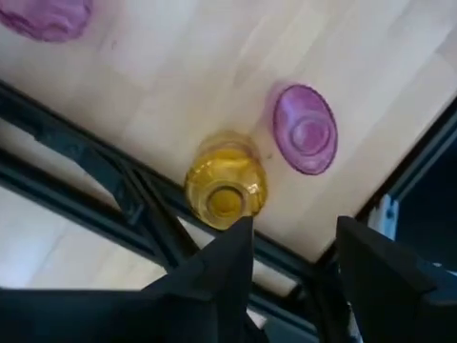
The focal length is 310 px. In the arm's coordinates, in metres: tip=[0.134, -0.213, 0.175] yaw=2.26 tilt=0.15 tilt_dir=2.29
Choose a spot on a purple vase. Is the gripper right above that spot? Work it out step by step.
Purple vase: pixel (39, 14)
Spot straight below the gripper: (246, 126)
Offset right in the image ≈ -0.141 m
Offset up in the image ≈ 0.089 m
Image right, in the arm's axes = (cos(yaw), sin(yaw)) = (cos(2.26), sin(2.26)) = (-0.636, 0.772)
Image up, in the arm's axes = (-sin(yaw), cos(yaw)) = (-0.772, -0.636)
Move = offset right × image right + offset up × image up = -0.141 × (-0.636, 0.772) + 0.089 × (-0.772, -0.636) = (0.021, -0.165) m
New position = tip + move = (0.134, -0.213) + (0.021, -0.165) = (0.155, -0.378) m
Length of the move = √(0.021² + (-0.165)²) = 0.166 m
Lined up (within 0.02 m)? 0.166 ≥ 0.02, so no
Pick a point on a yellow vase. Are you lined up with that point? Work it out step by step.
Yellow vase: pixel (226, 179)
Spot straight below the gripper: (246, 126)
Offset right in the image ≈ -0.022 m
Offset up in the image ≈ -0.018 m
Image right, in the arm's axes = (cos(yaw), sin(yaw)) = (cos(2.26), sin(2.26)) = (-0.636, 0.772)
Image up, in the arm's axes = (-sin(yaw), cos(yaw)) = (-0.772, -0.636)
Move = offset right × image right + offset up × image up = -0.022 × (-0.636, 0.772) + (-0.018) × (-0.772, -0.636) = (0.028, -0.006) m
New position = tip + move = (0.134, -0.213) + (0.028, -0.006) = (0.162, -0.219) m
Length of the move = √(0.028² + (-0.006)²) = 0.029 m
Lined up (within 0.02 m)? 0.029 ≥ 0.02, so no
